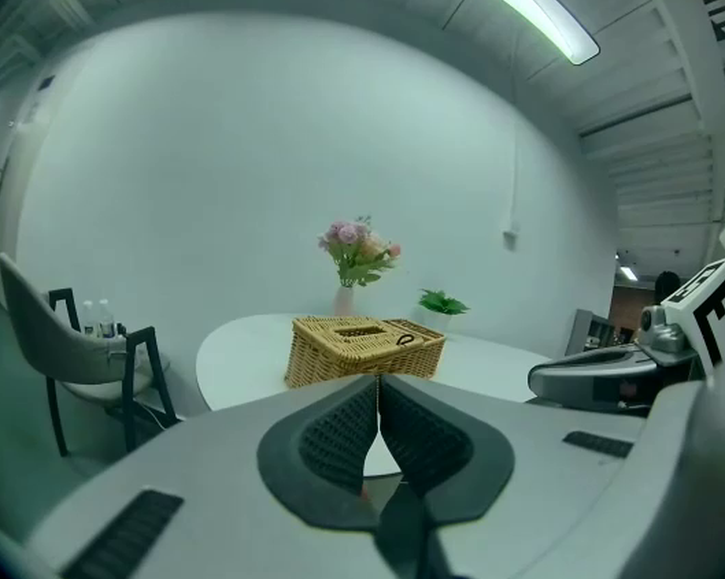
(1) Along the viewing direction, how far away is pixel column 425, row 114?
a. 166.8 centimeters
b. 83.4 centimeters
Solution: b
(2) Need to know the nearer one: pixel column 495, row 245 or pixel column 343, row 451.
a. pixel column 343, row 451
b. pixel column 495, row 245
Solution: a
(3) Less than 10 centimeters from the camera: is that where pixel column 436, row 444 is?
a. No
b. Yes
Solution: b
(4) Would you say pixel column 455, row 385 is behind pixel column 377, row 451, depth-wise, from the camera's view?
a. Yes
b. No
Solution: a
(5) Determine the distance from pixel column 377, row 451 to pixel column 343, row 451.
a. 34.5 centimeters
b. 20.0 centimeters
c. 59.4 centimeters
d. 102.5 centimeters
Solution: b
(6) Looking at this photo, what's the depth of pixel column 341, row 368?
a. 81.5 centimeters
b. 12.7 centimeters
c. 43.9 centimeters
d. 23.6 centimeters
Solution: d
(7) Q: distance between pixel column 425, row 114 and pixel column 436, row 444?
a. 186.5 centimeters
b. 85.8 centimeters
c. 126.5 centimeters
Solution: c
